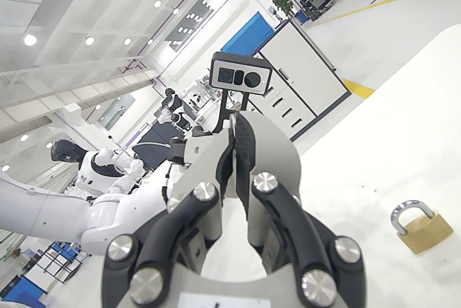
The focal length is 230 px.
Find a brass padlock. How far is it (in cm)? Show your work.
Location: (426, 231)
Opposite edges: (401, 239), (434, 211)
Span in the image = sqrt((434 - 401)^2 + (239 - 211)^2) = 43 px
True span: about 4.2 cm
Distance from the camera = focal length * true span / span in the image = 230 * 4.2 / 43 = 22.5 cm
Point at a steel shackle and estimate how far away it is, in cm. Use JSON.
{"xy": [406, 204], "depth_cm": 22.1}
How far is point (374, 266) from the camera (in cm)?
25.6
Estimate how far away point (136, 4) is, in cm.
503.2
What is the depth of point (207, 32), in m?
5.911
